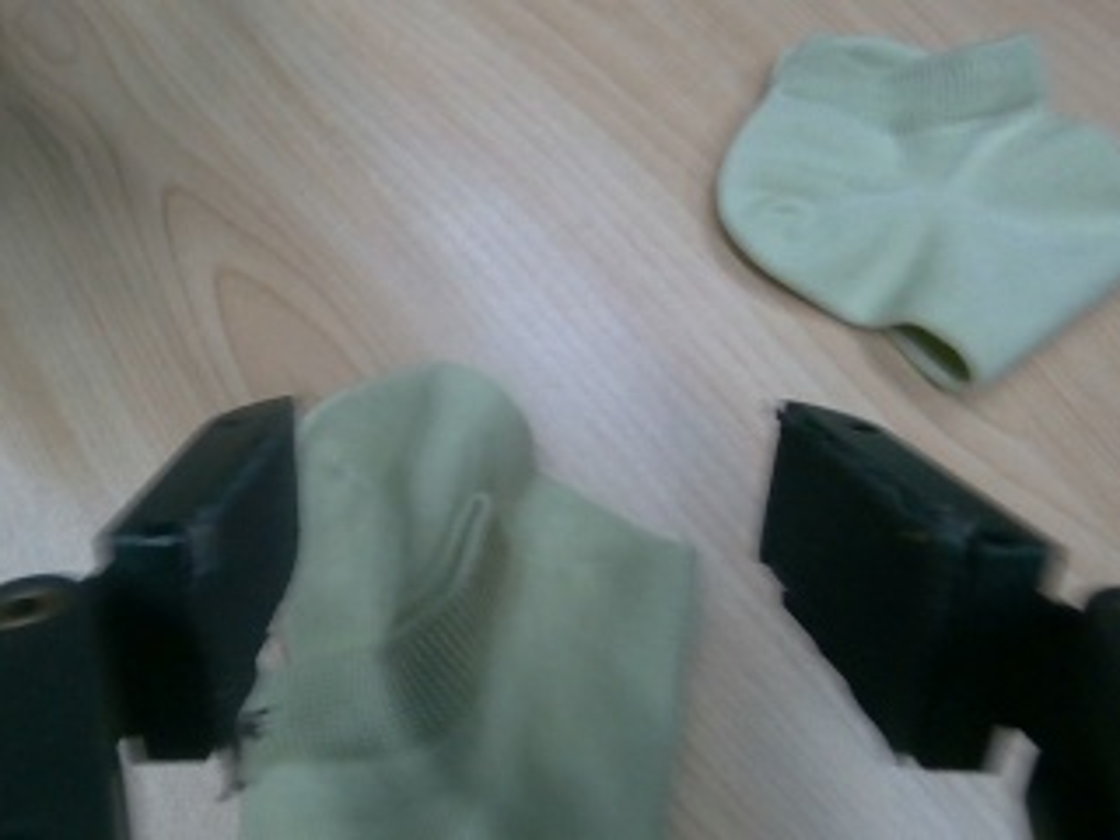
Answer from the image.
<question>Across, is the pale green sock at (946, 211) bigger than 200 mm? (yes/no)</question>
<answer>no</answer>
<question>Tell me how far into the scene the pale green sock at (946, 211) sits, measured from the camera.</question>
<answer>188 mm</answer>
